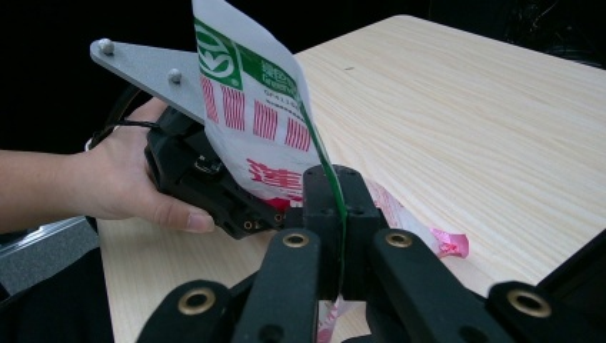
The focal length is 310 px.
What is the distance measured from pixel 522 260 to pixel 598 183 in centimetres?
11.8

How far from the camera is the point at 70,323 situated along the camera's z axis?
0.929 ft

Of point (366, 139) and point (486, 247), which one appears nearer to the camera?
point (486, 247)

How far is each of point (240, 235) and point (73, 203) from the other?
0.13m

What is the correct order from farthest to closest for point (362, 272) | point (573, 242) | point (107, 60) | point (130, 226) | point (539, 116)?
point (539, 116), point (130, 226), point (573, 242), point (107, 60), point (362, 272)

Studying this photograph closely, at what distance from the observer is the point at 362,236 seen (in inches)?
3.08

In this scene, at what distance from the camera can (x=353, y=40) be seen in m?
0.55

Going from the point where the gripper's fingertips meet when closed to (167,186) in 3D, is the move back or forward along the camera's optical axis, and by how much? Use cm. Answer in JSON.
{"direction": "forward", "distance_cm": 7.6}

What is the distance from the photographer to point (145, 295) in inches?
9.83

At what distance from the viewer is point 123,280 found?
0.858 ft

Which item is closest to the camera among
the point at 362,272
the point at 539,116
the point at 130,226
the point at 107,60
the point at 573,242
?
the point at 362,272

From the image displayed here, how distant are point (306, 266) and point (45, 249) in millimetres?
1395

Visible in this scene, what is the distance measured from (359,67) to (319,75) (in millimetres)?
62

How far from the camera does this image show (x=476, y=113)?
14.19 inches

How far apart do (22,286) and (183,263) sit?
3.666 ft

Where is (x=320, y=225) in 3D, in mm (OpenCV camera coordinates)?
(5, 14, 78)

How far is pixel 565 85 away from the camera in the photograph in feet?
1.24

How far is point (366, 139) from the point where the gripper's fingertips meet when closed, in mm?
252

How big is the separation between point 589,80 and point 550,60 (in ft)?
0.20

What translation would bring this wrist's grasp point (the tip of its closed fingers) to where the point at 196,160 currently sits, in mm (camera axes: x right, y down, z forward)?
(-73, -13, 75)

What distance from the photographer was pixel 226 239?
0.28m

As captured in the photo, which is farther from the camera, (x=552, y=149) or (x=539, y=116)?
(x=539, y=116)

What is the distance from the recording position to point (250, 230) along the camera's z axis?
0.672ft

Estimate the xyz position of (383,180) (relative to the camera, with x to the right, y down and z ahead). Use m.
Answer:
(0.079, 0.009, 0.304)

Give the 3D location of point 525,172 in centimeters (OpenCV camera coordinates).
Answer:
(20.9, 0.1, 28.9)

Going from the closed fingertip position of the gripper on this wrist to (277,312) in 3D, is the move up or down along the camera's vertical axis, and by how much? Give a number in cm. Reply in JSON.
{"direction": "down", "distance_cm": 1.7}

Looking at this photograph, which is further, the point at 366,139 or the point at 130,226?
the point at 366,139
